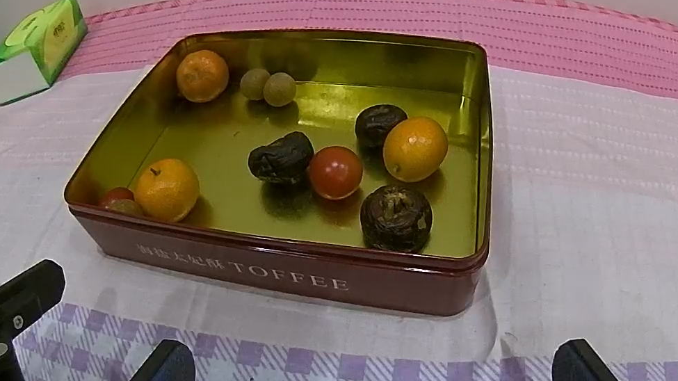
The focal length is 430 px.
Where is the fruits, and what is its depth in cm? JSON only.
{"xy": [334, 171], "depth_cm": 23.9}
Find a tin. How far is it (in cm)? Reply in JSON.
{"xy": [307, 279], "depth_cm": 20.2}
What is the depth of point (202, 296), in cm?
22.0
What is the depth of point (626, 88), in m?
0.325
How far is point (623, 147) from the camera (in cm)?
27.8
